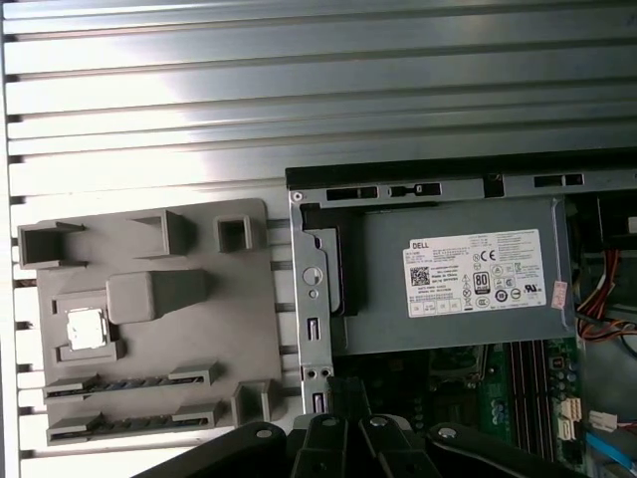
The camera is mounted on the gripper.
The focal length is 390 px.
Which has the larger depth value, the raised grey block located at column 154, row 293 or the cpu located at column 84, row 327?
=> The cpu is more distant.
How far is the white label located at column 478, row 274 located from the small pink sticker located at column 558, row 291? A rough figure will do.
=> Somewhere around 5cm.
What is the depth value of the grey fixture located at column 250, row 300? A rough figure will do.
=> Its depth is about 37cm.
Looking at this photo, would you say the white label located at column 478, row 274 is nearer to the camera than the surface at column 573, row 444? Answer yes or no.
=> yes
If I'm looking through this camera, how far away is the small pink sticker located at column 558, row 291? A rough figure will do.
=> Approximately 22cm.
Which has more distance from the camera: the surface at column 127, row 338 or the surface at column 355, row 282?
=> My answer is the surface at column 127, row 338.
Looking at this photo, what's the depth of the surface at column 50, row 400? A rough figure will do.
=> Its depth is about 34cm.
